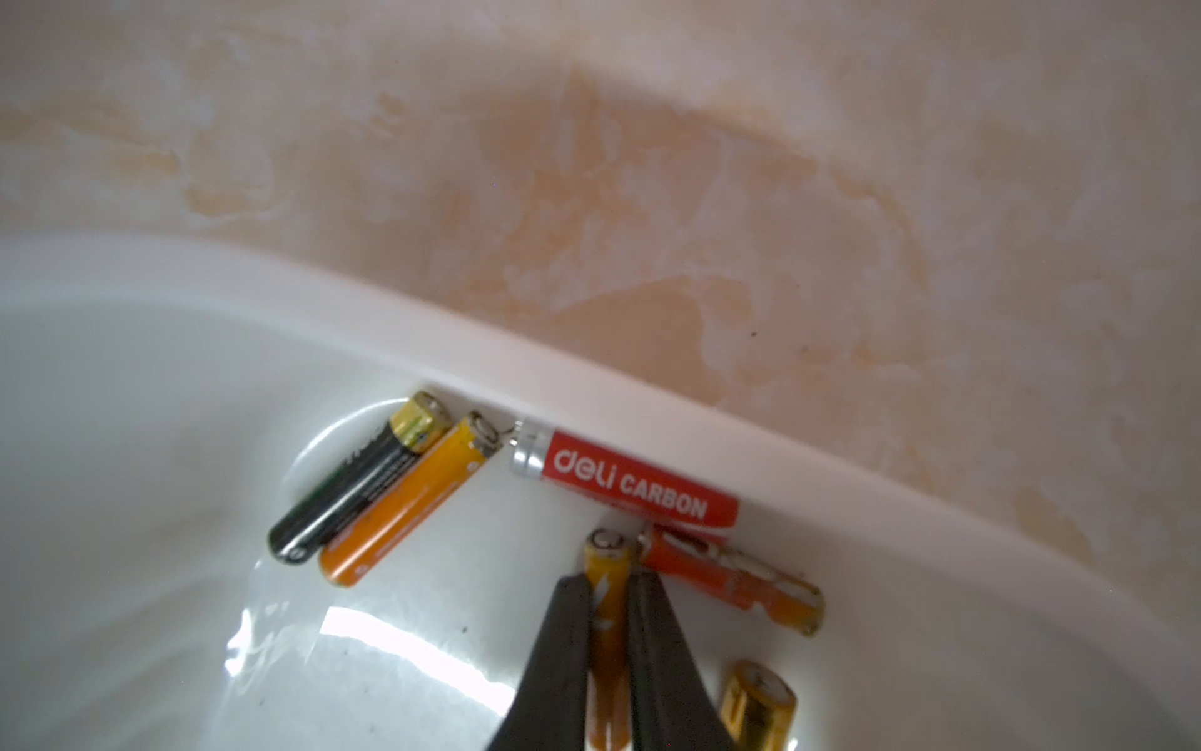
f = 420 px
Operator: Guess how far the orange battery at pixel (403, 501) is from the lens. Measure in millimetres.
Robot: approximately 86mm
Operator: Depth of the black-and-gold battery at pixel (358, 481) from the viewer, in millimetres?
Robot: approximately 87mm
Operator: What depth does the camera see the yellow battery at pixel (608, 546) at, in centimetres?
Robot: approximately 9.1cm
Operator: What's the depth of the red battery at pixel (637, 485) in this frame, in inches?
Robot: approximately 3.4in
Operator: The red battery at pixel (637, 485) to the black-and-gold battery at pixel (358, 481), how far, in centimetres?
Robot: approximately 5.8cm
